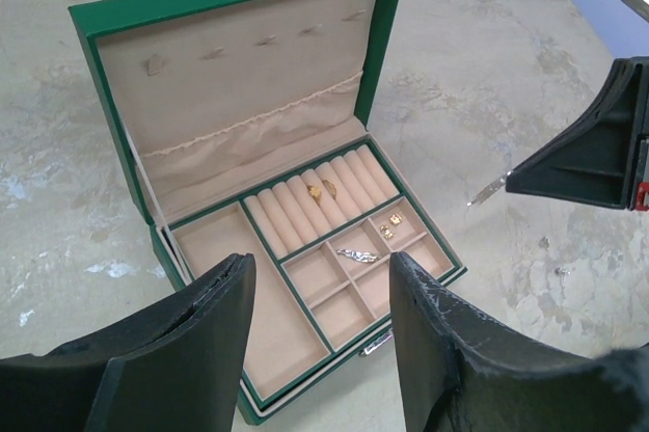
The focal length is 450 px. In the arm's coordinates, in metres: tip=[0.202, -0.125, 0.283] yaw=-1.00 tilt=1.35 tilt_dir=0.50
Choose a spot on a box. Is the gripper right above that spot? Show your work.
Box: pixel (235, 60)
Going straight down, the gripper lands at: (242, 366)
Offset right in the image ≈ -0.041 m
Offset up in the image ≈ 0.179 m
Image right, in the arm's axes = (cos(yaw), sin(yaw)) = (cos(-1.00), sin(-1.00)) = (0.540, -0.841)
Image up, in the arm's axes = (-sin(yaw), cos(yaw)) = (0.841, 0.540)
Move = offset right · image right + offset up · image up = -0.041 · (0.540, -0.841) + 0.179 · (0.841, 0.540) = (0.128, 0.131) m
New position = tip + move = (0.202, -0.125) + (0.128, 0.131) = (0.330, 0.006) m
Distance to move = √(0.128² + 0.131²) = 0.183 m
Lined up (within 0.02 m)? 0.183 ≥ 0.02, so no
